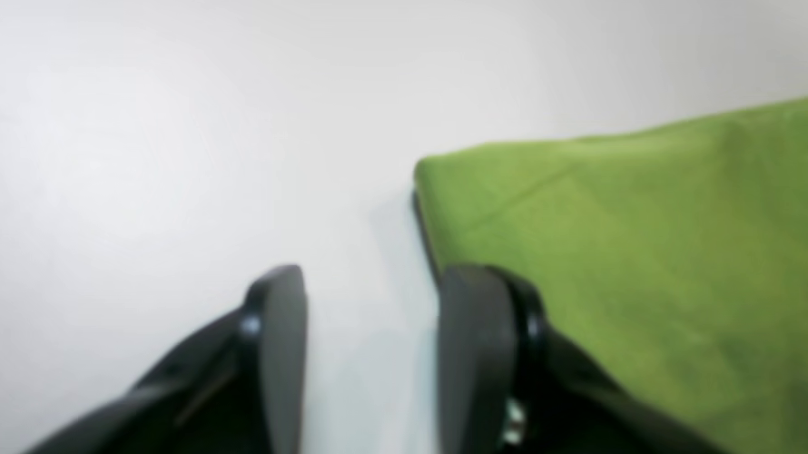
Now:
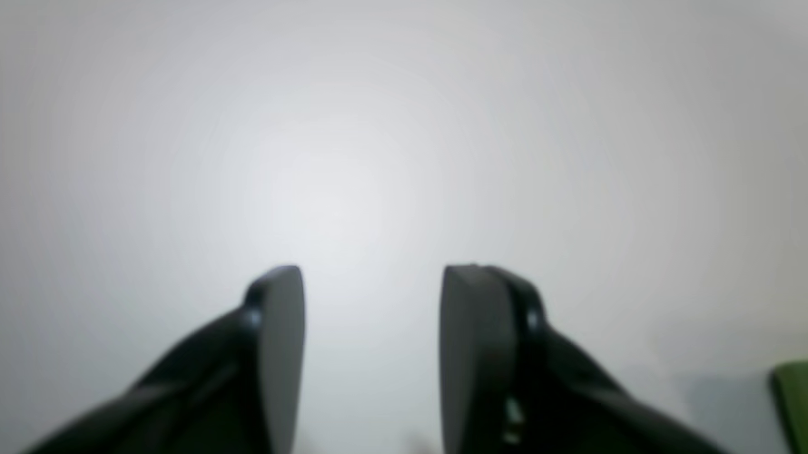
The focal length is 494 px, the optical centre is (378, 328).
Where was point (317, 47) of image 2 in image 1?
out of view
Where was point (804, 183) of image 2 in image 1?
out of view
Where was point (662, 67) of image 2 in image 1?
out of view
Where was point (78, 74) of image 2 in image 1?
out of view
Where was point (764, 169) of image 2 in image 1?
out of view
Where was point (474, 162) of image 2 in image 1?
out of view
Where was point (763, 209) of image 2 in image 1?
out of view
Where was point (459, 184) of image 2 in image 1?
out of view
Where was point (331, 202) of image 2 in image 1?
out of view
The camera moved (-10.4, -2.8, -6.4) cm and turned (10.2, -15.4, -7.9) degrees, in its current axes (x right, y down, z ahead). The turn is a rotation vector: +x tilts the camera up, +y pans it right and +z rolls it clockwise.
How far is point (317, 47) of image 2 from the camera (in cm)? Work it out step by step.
Same point in image 1: out of view, so can't triangulate
Estimated depth ≈ 21.9 cm
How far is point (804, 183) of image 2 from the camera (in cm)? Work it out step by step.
Same point in image 1: out of view, so can't triangulate
Estimated depth ≈ 21.1 cm
